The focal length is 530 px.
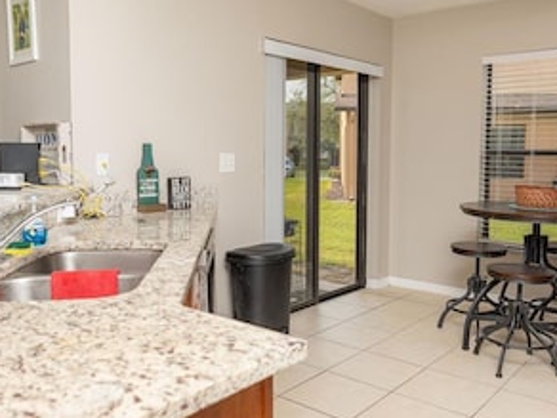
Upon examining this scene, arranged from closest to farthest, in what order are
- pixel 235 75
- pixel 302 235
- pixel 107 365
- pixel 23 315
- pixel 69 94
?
pixel 107 365, pixel 23 315, pixel 69 94, pixel 235 75, pixel 302 235

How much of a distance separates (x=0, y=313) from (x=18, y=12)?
2358mm

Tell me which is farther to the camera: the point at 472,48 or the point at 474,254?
the point at 472,48

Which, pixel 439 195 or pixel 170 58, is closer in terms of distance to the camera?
pixel 170 58

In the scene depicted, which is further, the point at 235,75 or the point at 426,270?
the point at 426,270

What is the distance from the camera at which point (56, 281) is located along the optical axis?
1523 millimetres

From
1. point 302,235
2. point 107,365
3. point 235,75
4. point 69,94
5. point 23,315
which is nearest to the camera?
point 107,365

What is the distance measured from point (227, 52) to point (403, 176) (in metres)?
2.28

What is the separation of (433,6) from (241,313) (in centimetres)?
306

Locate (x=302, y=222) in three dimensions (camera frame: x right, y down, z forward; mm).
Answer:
(194, 103, 4369)

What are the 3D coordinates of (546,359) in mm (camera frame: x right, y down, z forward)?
(1659, 928, 3317)

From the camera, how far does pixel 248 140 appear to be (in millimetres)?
3611

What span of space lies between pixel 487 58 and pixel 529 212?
177 cm

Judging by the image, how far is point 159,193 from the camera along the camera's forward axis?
2979mm

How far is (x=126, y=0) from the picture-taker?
109 inches

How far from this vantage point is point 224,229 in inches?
139

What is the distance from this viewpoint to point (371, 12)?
458cm

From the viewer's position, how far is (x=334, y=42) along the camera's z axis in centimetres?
419

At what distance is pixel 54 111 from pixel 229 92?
3.69 feet

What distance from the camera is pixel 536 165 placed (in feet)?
13.9

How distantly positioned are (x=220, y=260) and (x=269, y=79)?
1.32 metres

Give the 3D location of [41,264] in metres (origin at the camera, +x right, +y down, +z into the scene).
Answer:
(-0.82, 0.19, 1.84)

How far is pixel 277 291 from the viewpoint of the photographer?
3.38 metres
